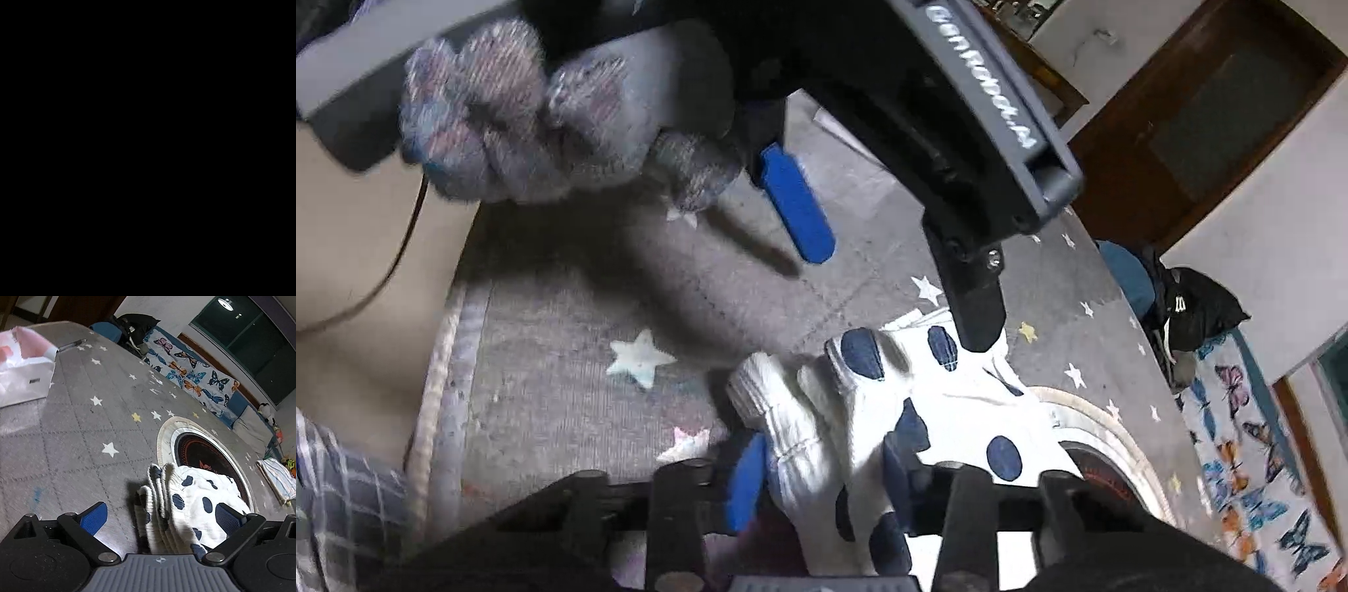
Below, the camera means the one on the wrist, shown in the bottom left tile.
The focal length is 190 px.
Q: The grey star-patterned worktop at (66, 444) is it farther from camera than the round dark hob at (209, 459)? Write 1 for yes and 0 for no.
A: 0
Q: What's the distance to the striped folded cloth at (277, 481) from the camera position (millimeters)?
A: 555 millimeters.
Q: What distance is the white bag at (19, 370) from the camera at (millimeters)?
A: 159 millimeters.
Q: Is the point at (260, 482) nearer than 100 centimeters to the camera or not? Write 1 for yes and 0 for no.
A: 1
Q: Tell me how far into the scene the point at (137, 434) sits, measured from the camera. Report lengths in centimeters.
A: 30 centimeters.
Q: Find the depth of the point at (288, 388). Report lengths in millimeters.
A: 2458 millimeters.
